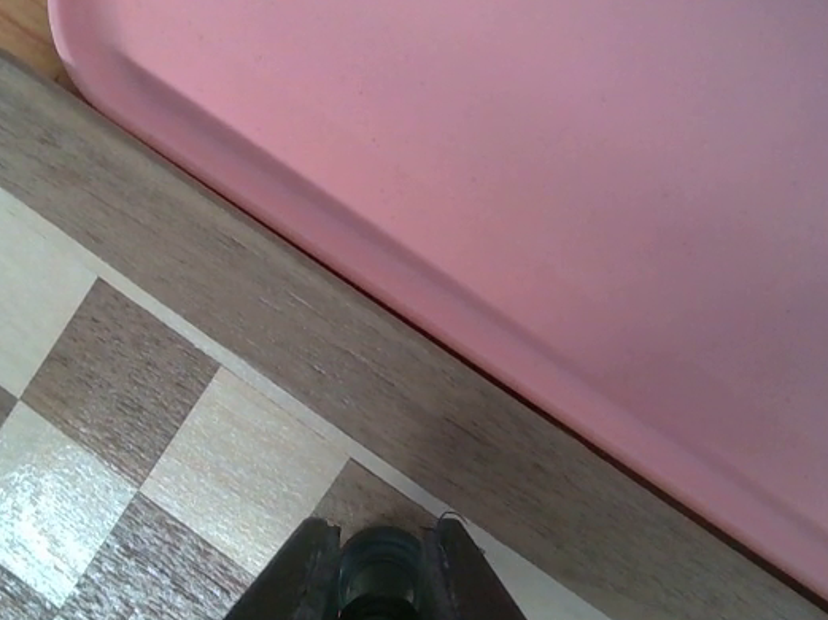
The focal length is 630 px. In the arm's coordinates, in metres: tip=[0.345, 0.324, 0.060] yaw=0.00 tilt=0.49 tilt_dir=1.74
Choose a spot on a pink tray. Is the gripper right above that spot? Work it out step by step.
Pink tray: at (603, 167)
Where the gripper would land: (394, 524)
Error right in the picture ≈ 0.043 m
Error up in the picture ≈ 0.071 m
Picture right, in the arm's axes = (cos(yaw), sin(yaw)) = (cos(0.00), sin(0.00)) = (1.000, 0.000)
Picture up, in the arm's axes = (-sin(yaw), cos(yaw)) = (0.000, 1.000)
Move = error right × picture right + error up × picture up = 0.043 × (1.000, 0.000) + 0.071 × (0.000, 1.000) = (0.043, 0.071) m
New position = tip + move = (0.345, 0.324) + (0.043, 0.071) = (0.388, 0.395) m
Length of the move = √(0.043² + 0.071²) = 0.083 m
Lined up (within 0.02 m)? 0.083 ≥ 0.02, so no
